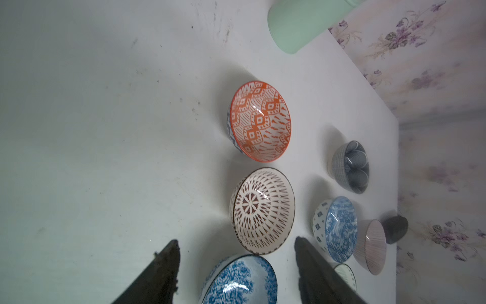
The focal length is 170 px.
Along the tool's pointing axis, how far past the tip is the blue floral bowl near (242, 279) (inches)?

3.5

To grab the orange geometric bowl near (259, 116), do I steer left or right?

right

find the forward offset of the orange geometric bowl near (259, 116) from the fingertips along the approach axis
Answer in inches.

9.4

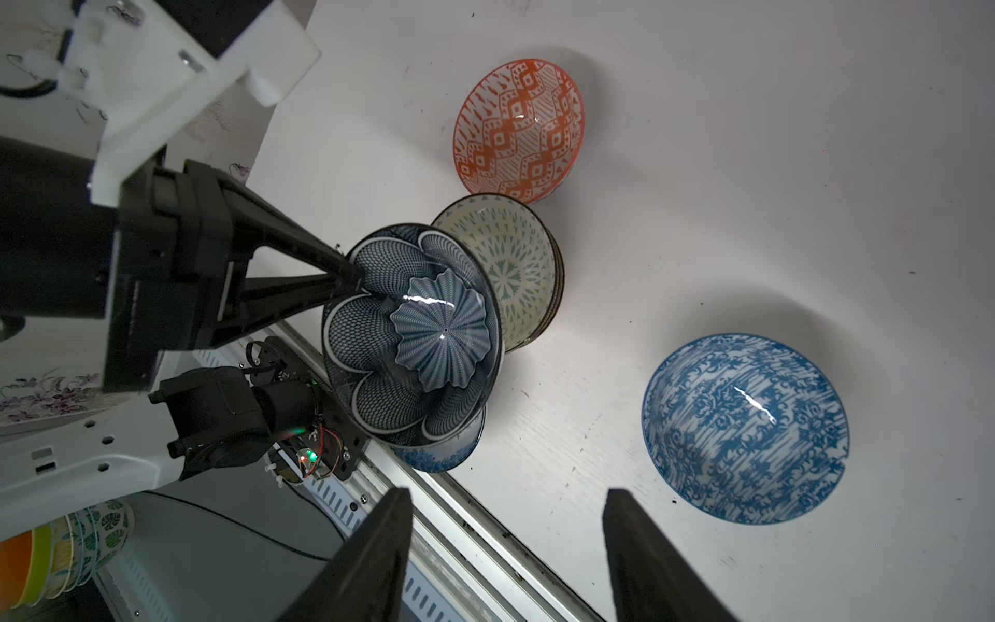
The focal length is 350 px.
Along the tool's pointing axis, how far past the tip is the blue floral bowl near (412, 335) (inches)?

5.5

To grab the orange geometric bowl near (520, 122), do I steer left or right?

right

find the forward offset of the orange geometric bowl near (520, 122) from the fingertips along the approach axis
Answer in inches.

12.3

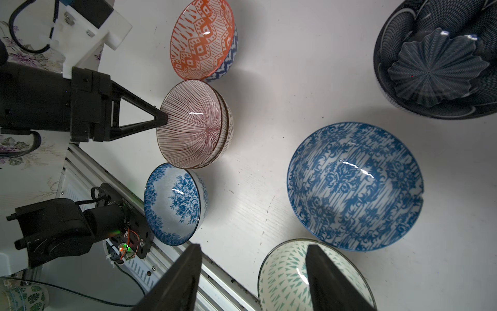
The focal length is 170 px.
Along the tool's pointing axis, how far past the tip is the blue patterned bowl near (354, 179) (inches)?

4.4

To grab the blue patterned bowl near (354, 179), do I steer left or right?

right

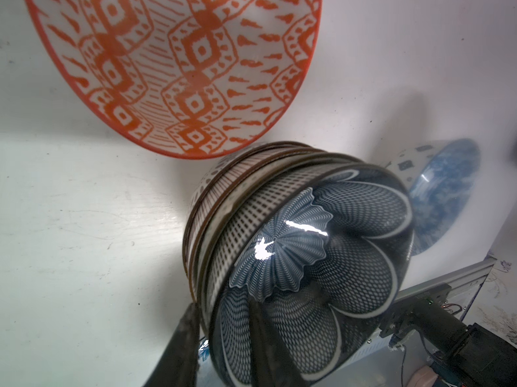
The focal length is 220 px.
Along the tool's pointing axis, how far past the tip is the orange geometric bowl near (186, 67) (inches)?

3.5

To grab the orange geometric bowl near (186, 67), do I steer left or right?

left

